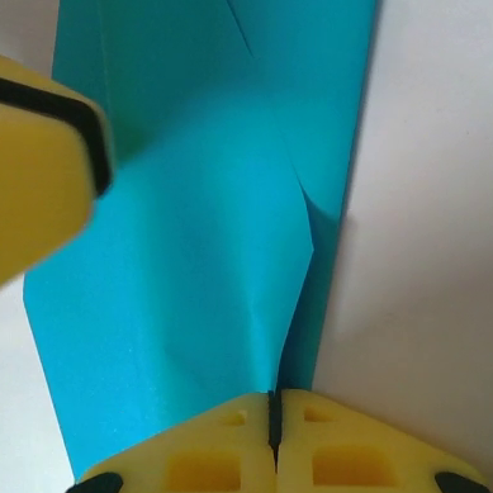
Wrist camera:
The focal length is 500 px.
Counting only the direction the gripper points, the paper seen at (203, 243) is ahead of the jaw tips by 2.3 centimetres.
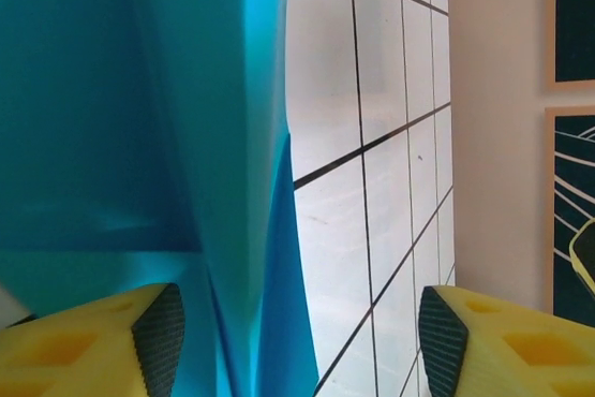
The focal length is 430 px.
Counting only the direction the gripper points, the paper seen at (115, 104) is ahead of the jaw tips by 2.5 centimetres.
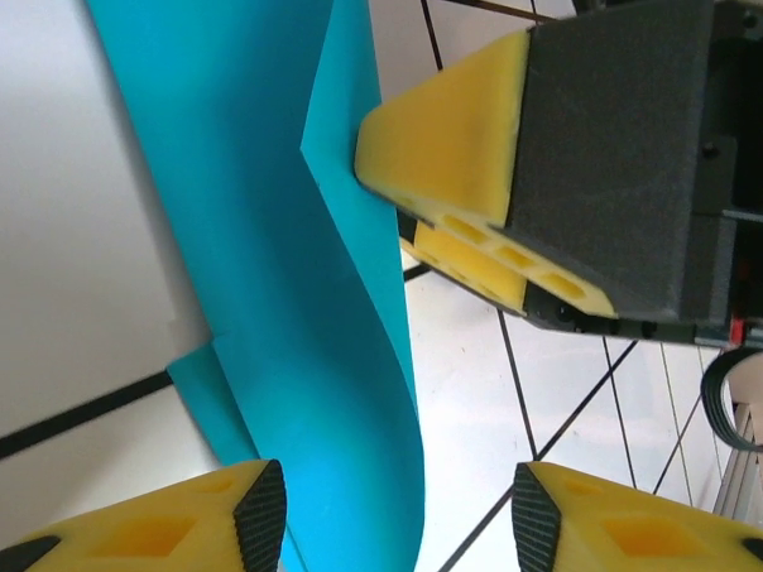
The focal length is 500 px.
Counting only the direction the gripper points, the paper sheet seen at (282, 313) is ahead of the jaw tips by 4.2 centimetres.
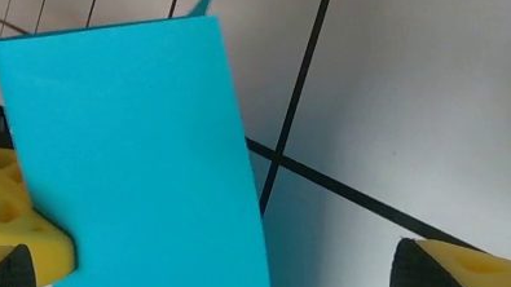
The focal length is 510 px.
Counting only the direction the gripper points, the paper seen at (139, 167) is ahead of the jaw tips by 6.0 centimetres.
